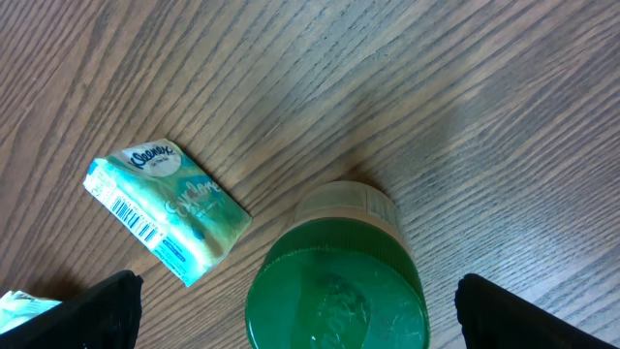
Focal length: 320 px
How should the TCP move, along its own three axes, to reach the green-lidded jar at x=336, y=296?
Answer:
Right by 1.0 centimetres, then down by 0.9 centimetres, then forward by 0.6 centimetres.
